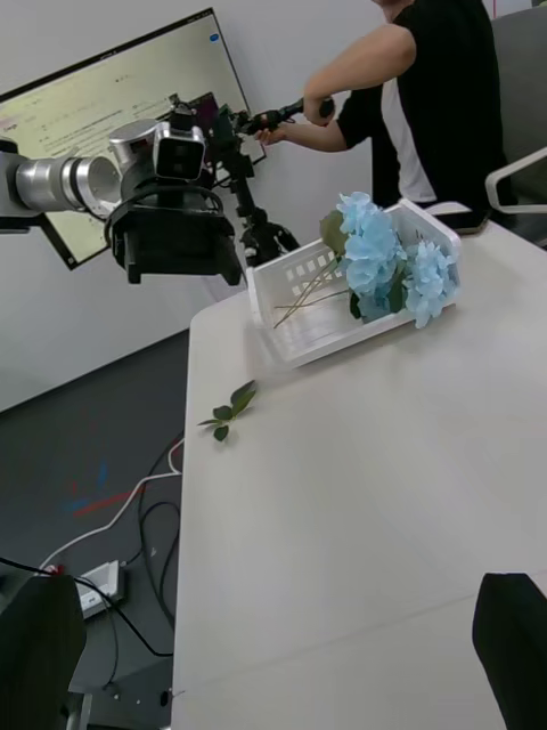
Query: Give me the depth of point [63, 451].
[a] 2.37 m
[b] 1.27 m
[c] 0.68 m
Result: a
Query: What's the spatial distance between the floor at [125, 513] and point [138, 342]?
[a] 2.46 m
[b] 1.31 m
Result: b
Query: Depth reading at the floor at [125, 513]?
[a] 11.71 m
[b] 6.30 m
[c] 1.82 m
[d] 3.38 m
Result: c
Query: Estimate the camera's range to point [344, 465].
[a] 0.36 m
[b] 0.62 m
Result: b
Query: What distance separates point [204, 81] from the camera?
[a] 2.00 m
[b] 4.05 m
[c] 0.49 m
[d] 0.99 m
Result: a
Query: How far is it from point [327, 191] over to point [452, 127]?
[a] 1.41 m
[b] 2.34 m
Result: a
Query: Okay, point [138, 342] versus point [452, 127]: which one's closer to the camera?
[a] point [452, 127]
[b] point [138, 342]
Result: a
